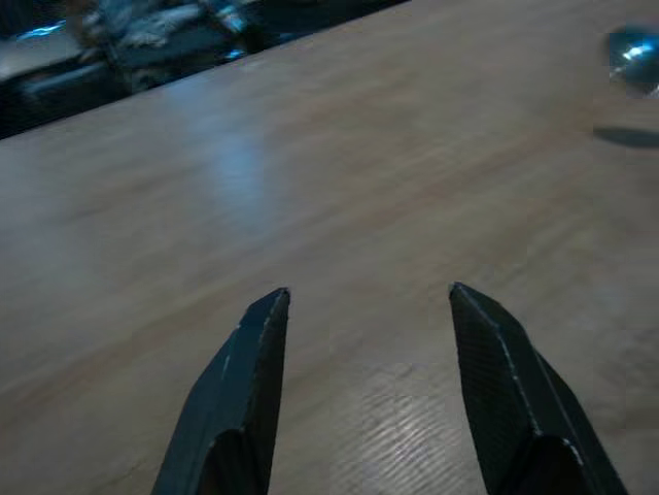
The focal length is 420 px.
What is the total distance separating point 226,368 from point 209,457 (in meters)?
0.016

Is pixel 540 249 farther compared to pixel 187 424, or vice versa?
pixel 540 249

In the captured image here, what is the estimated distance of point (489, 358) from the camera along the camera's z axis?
0.271 ft

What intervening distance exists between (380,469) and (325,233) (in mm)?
167

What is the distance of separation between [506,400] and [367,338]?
0.166 metres

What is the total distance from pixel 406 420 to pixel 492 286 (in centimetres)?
9.8

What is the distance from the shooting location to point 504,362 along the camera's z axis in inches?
3.04

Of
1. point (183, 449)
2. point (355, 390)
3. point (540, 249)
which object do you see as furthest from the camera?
point (540, 249)

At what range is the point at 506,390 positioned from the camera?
74 millimetres

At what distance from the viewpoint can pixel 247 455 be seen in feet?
0.225

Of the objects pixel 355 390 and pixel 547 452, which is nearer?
pixel 547 452

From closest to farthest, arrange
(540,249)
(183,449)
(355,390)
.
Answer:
(183,449) < (355,390) < (540,249)

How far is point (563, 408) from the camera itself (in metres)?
0.069

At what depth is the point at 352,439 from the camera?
0.196 m

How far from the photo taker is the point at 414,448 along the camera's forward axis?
19.1 centimetres

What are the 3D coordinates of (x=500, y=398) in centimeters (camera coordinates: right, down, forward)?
(2.9, 2.6, 7.6)

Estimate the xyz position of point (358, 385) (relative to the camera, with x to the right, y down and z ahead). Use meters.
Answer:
(0.012, 0.069, 0.216)

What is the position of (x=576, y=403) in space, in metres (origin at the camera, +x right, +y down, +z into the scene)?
(0.041, 0.026, 0.072)

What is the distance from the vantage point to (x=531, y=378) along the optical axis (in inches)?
2.86

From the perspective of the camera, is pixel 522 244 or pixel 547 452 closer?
pixel 547 452

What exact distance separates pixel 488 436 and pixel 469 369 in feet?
0.053

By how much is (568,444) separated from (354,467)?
0.143 metres

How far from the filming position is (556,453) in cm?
6.5
